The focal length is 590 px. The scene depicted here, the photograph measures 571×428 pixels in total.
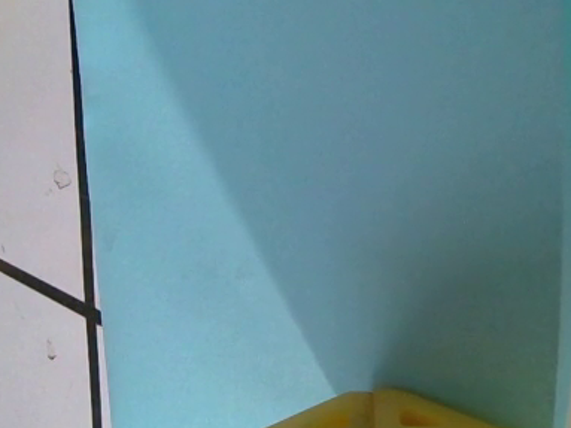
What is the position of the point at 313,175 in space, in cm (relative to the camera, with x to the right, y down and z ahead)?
(0.4, -0.6, 8.9)

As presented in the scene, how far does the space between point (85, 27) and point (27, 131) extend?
0.116ft

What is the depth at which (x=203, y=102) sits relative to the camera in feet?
0.333

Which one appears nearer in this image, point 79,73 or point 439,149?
point 439,149

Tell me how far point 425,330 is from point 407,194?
20mm

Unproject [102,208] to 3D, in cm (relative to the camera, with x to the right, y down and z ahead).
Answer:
(-3.8, -0.1, 12.9)

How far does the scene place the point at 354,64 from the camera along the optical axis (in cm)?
8.1

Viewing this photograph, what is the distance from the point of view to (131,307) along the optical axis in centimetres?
13.0

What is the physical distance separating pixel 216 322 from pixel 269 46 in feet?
0.169

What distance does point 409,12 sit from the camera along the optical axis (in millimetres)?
74

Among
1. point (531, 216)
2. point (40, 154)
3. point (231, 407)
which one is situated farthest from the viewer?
point (40, 154)

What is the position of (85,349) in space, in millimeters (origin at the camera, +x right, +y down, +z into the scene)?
(-47, 32, 147)

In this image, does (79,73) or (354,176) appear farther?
(79,73)

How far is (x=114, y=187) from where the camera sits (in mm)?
124

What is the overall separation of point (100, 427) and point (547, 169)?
12.8cm

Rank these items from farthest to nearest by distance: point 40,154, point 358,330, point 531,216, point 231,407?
1. point 40,154
2. point 231,407
3. point 358,330
4. point 531,216

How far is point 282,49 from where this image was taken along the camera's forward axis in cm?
8.8

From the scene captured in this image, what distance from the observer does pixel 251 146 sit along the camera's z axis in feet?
0.317

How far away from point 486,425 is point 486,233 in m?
0.025

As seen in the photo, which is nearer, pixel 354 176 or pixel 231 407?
pixel 354 176

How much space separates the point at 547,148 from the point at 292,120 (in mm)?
38

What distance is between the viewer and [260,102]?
0.093 meters

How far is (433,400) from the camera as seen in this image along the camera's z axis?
84 mm
